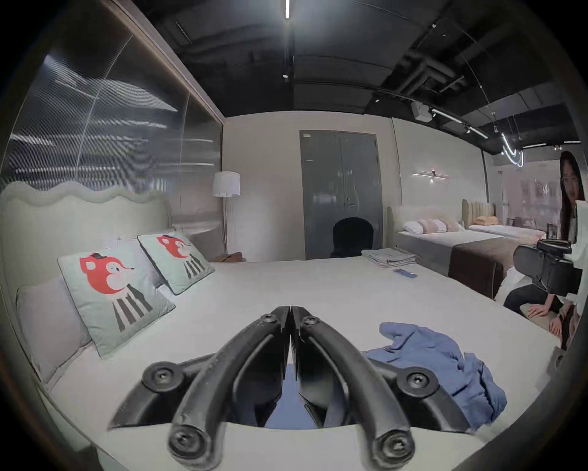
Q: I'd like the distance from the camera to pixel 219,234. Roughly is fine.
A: The estimated depth of pixel 219,234 from the camera is 101 inches.
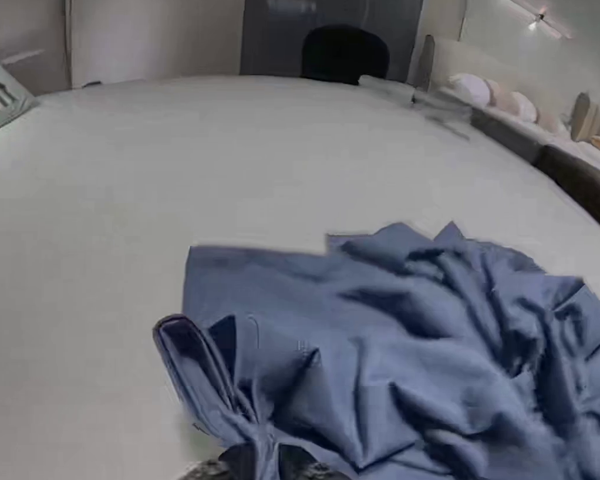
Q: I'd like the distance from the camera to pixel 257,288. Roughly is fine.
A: The estimated depth of pixel 257,288 from the camera is 9 inches.
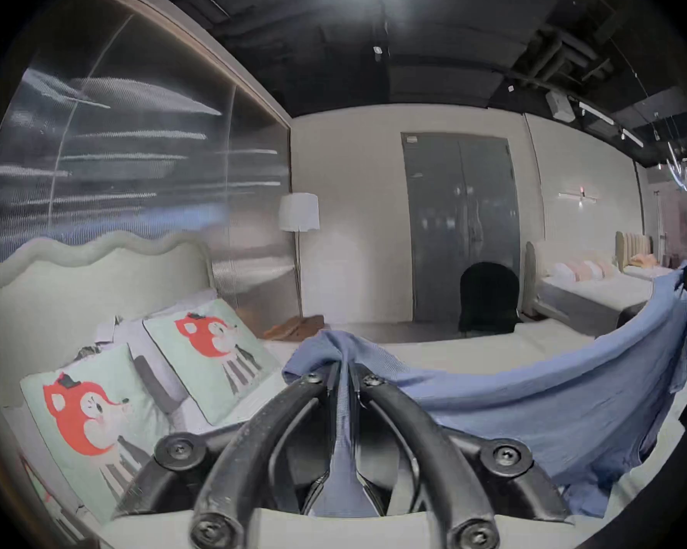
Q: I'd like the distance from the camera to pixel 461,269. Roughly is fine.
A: The estimated depth of pixel 461,269 from the camera is 92 inches.
